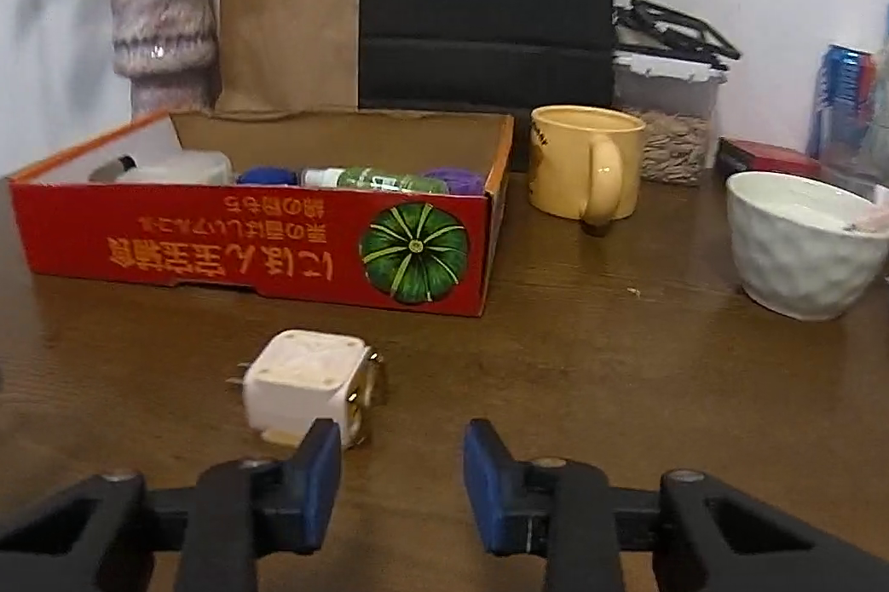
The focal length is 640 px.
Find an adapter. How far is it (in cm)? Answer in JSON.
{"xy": [312, 383], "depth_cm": 24.2}
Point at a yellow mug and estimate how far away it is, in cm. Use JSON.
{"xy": [589, 170], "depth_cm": 46.6}
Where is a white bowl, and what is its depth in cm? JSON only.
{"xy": [806, 254], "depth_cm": 31.1}
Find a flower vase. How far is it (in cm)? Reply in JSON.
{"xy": [163, 28], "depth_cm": 67.0}
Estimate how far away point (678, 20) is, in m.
0.572
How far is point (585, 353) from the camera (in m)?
0.318
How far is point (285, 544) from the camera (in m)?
0.092
